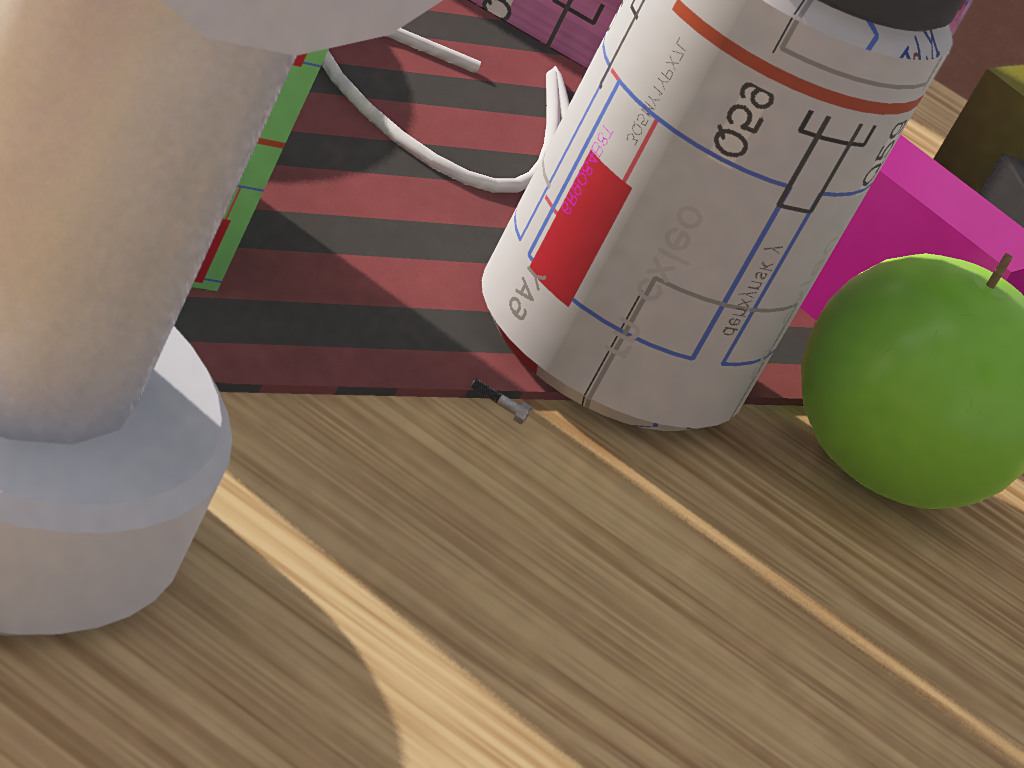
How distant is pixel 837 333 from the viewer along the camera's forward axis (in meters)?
0.759

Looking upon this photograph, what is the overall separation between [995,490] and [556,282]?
137 millimetres

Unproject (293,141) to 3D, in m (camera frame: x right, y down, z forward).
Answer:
(-0.062, -0.069, 0.798)

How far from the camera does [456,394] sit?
724 millimetres

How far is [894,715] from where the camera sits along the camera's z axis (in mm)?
691

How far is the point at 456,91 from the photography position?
2.871 ft

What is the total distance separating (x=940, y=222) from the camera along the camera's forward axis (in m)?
0.822

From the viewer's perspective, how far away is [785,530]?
74.3 centimetres

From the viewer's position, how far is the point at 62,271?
1.773ft

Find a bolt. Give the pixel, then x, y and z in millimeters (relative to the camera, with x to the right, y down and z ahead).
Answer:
[503,401], at (-2, 4, 722)

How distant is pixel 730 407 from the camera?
0.755 m

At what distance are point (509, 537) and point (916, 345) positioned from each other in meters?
0.134

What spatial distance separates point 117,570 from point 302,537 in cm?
8.2

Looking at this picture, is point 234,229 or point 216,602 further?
point 234,229

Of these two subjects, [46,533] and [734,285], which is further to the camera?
[734,285]

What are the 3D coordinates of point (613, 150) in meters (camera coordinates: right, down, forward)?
(0.026, -0.059, 0.715)

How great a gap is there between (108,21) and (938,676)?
1.005 ft
